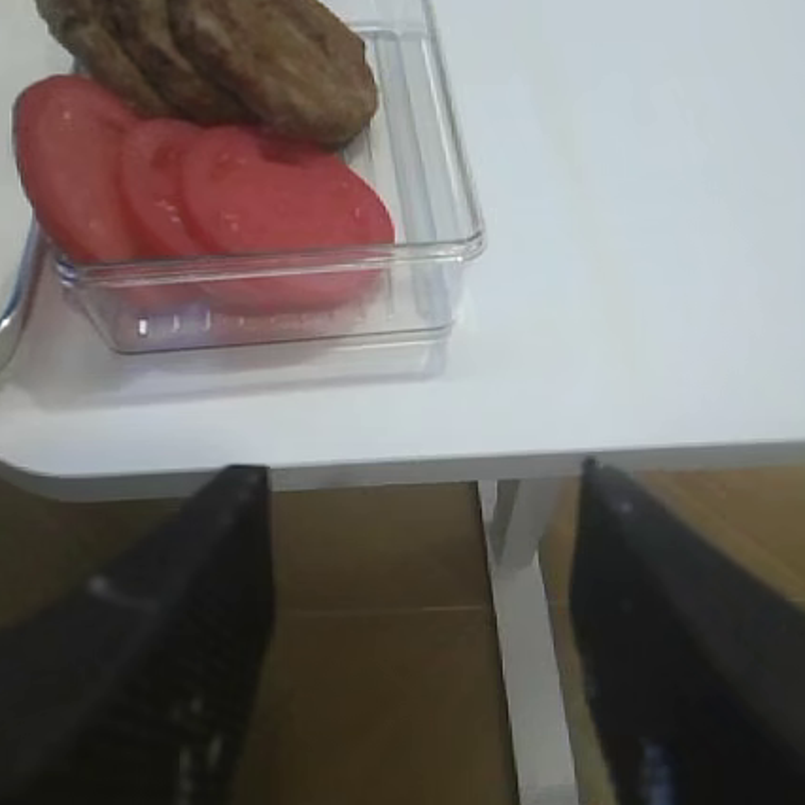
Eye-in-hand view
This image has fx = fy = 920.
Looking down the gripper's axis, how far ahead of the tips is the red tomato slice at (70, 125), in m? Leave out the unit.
0.202
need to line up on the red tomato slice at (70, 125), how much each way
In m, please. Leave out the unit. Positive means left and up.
+0.112, +0.030
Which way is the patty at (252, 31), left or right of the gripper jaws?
left
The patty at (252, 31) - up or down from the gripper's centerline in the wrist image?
up
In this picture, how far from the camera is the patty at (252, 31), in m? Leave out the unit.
0.348
